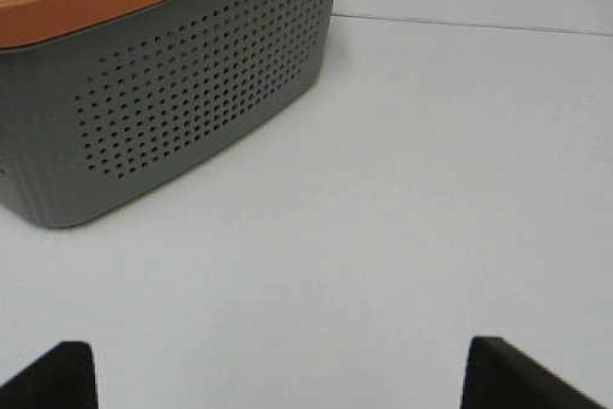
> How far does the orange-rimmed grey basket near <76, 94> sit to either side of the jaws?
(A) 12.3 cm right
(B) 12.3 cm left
B
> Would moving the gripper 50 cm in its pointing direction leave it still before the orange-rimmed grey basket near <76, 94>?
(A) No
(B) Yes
A
